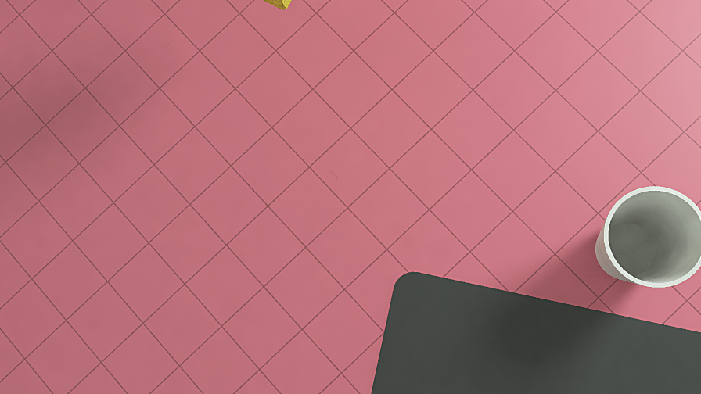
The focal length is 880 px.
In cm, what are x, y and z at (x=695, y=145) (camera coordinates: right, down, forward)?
(28.9, -4.3, 73.8)

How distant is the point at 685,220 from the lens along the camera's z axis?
2.122 ft

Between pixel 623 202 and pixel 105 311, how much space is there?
447 mm

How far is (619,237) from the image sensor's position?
730 millimetres

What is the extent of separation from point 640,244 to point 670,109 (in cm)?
11.9

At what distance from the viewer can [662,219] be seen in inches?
26.90

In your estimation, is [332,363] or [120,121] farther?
[120,121]

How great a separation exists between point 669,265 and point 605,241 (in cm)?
8.1

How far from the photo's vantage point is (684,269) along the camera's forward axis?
63.4 cm

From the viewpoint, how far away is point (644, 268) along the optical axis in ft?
2.376

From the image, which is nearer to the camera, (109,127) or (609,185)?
(609,185)

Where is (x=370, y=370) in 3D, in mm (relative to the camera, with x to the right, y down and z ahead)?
(17, 146, 742)

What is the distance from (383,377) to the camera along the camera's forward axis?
0.739 metres

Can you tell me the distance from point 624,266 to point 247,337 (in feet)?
1.057

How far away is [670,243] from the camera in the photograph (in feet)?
2.262

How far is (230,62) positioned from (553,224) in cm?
31.9

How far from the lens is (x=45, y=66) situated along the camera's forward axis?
0.817 metres

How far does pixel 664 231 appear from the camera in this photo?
2.280 ft

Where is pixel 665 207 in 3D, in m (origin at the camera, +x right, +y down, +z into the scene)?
(0.235, 0.008, 0.659)

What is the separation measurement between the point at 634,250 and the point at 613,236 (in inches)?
0.80
